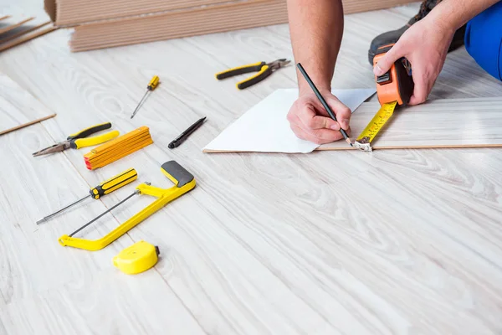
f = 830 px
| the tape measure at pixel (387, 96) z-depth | 1.38 m |
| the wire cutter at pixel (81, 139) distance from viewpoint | 1.47 m |
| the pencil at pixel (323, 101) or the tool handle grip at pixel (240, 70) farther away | the tool handle grip |
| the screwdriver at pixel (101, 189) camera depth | 1.32 m |
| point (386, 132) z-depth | 1.35 m |
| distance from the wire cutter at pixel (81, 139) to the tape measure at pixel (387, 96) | 0.54 m |
